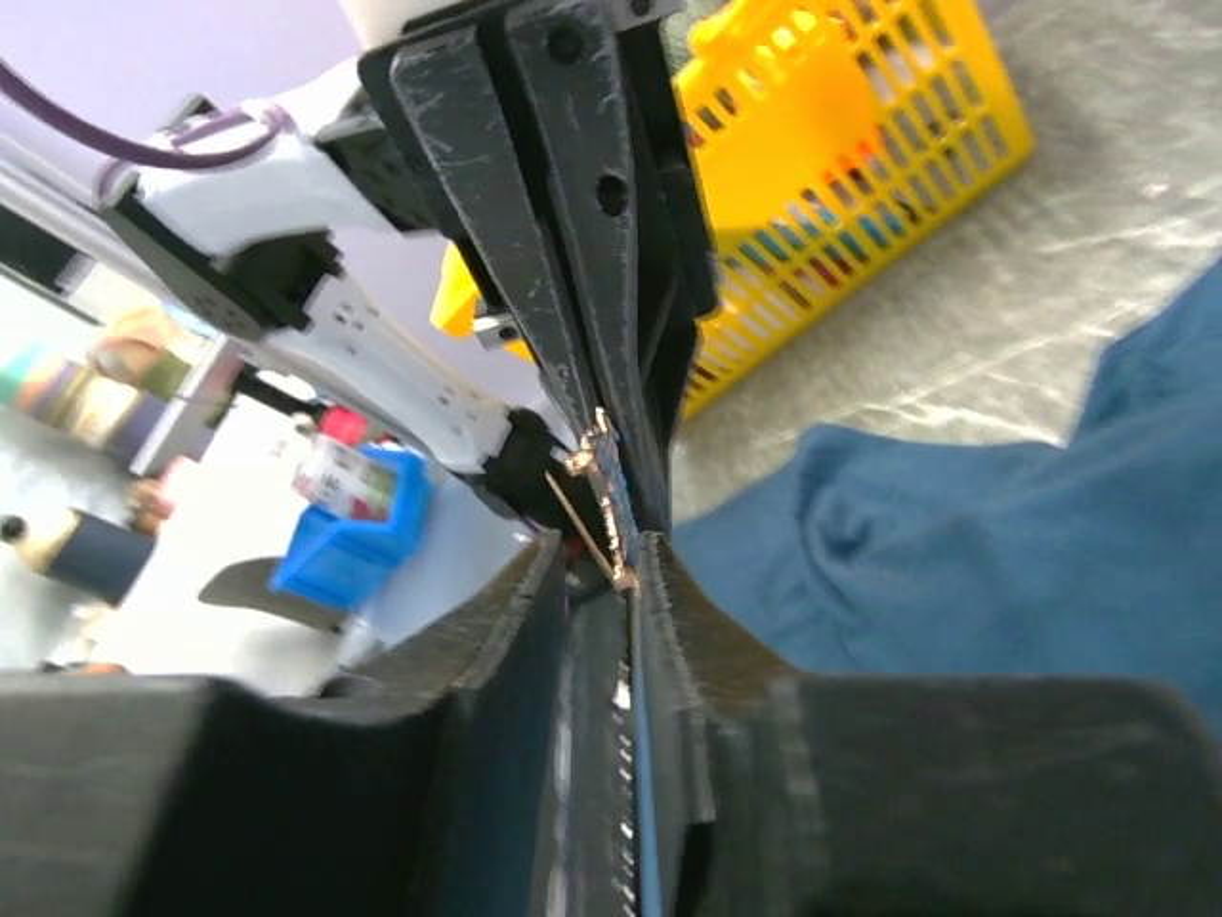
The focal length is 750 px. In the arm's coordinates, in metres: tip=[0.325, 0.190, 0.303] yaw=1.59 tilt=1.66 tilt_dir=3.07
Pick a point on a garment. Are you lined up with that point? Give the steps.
Garment: at (892, 554)
Going straight down, the gripper lands at: (1129, 891)
Error right in the picture ≈ -0.026 m
Error up in the picture ≈ 0.147 m
Picture right, in the arm's axes = (cos(yaw), sin(yaw)) = (cos(1.59), sin(1.59)) = (-0.019, 1.000)
Picture up, in the arm's axes = (-sin(yaw), cos(yaw)) = (-1.000, -0.019)
Move = error right * picture right + error up * picture up = -0.026 * (-0.019, 1.000) + 0.147 * (-1.000, -0.019) = (-0.147, -0.029) m
Goal = tip + move = (0.325, 0.190) + (-0.147, -0.029) = (0.178, 0.161) m
Distance to move = sqrt((-0.147)^2 + (-0.029)^2) = 0.150 m
Lined up (within 0.02 m)? 0.150 >= 0.02, so no
